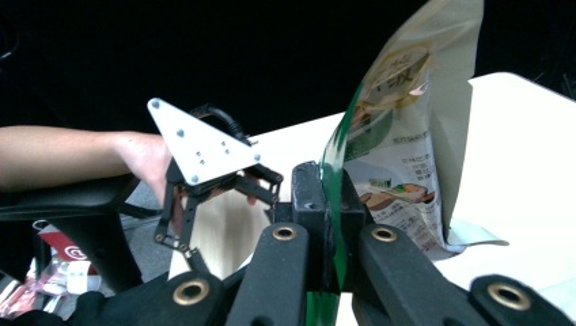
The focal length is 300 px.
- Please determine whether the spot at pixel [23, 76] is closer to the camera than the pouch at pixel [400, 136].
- nope
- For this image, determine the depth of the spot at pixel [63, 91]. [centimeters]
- I'd estimate 106.8 centimeters.
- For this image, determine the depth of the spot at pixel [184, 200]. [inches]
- 10.8 inches.
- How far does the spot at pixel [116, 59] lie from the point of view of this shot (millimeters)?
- Roughly 988 millimeters from the viewpoint.
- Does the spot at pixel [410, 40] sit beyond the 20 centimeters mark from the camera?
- nope
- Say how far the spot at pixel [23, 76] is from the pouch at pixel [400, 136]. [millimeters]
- It comes to 1350 millimeters.
